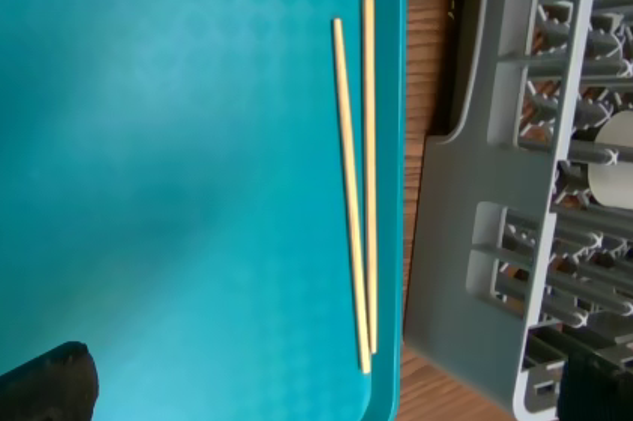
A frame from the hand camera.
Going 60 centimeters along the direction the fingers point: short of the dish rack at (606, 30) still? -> No.
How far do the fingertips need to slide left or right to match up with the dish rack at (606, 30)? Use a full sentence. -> In the left-right direction, the dish rack at (606, 30) is displaced from the claw by 217 millimeters right.
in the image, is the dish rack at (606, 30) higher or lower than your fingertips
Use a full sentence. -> In the image, the dish rack at (606, 30) appears higher than the fingertips.
